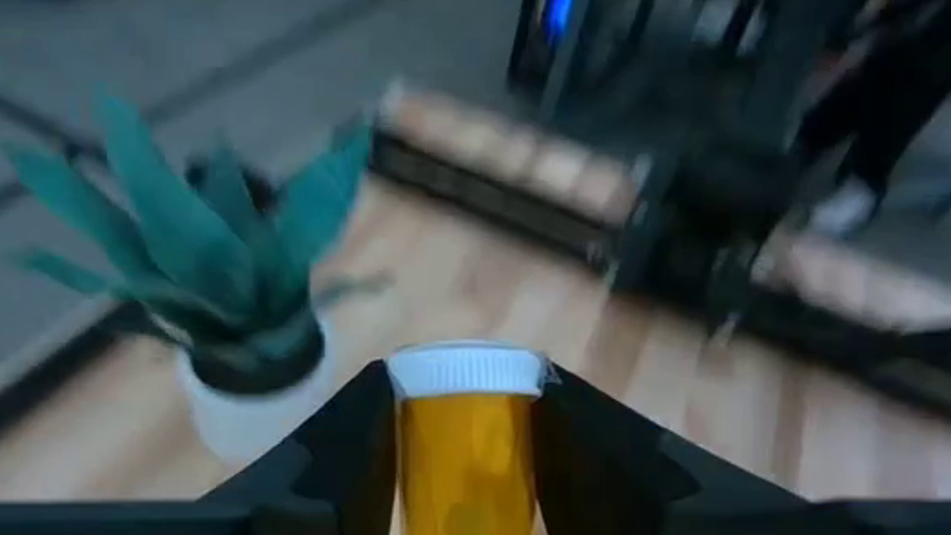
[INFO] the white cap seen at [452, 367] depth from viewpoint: 0.098 metres
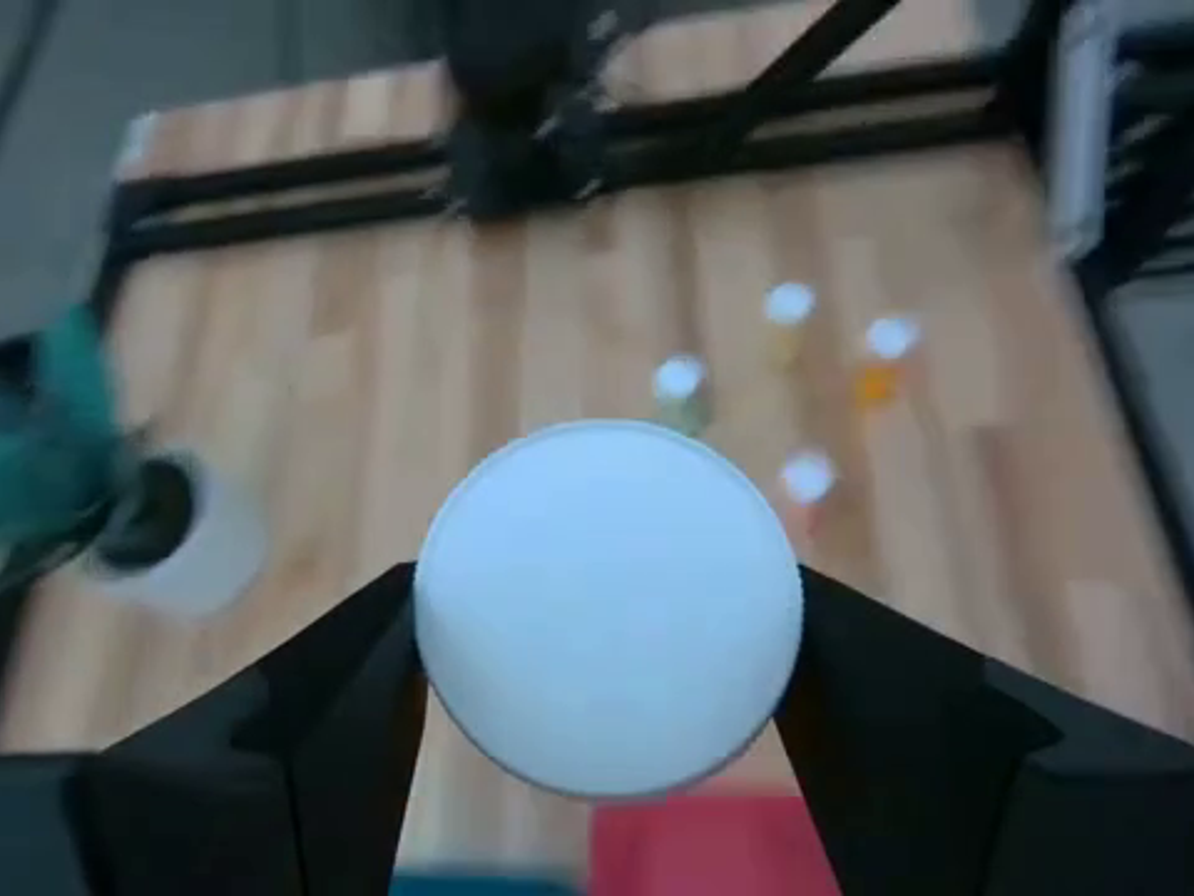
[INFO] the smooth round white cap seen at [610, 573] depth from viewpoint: 0.092 metres
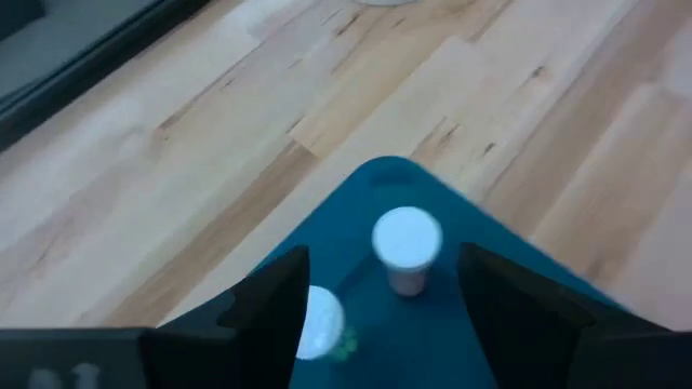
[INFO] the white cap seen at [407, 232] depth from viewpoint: 0.141 metres
